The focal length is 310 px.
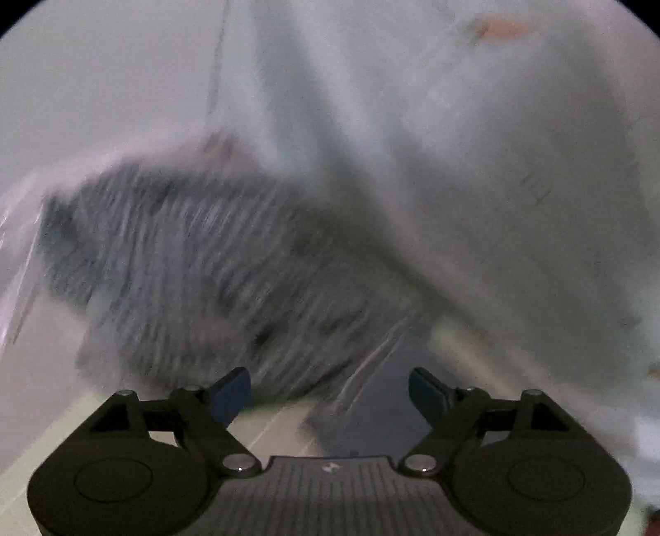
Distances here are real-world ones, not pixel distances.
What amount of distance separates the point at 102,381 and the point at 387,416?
0.929ft

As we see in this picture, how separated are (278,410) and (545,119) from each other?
0.394 m

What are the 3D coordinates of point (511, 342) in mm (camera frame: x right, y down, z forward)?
(232, 62, 345)

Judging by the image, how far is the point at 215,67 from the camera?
1.317 feet

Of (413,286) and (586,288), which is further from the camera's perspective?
(413,286)

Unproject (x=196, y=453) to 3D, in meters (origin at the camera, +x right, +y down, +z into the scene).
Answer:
(-0.032, 0.038, 0.061)

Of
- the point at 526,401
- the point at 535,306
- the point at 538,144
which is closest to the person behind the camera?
the point at 526,401

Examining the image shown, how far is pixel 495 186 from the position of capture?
0.286m

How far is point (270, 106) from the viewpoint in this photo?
396 millimetres

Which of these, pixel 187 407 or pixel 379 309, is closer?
pixel 187 407

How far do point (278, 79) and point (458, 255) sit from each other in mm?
355

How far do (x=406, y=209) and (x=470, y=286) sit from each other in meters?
0.122

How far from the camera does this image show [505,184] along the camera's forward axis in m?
0.277

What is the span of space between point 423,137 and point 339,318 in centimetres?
22.5

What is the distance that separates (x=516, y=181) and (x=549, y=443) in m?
0.300

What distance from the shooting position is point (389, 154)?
339 mm

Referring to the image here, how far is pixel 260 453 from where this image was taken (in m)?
0.246

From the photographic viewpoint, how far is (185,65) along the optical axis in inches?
13.98

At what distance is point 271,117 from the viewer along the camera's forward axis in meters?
0.399

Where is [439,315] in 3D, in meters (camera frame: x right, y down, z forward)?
(0.142, 0.029, 0.387)

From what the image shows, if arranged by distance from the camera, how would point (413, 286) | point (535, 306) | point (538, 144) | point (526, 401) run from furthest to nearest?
point (413, 286)
point (535, 306)
point (538, 144)
point (526, 401)

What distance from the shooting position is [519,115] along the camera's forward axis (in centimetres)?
22.9

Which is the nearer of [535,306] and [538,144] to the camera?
[538,144]
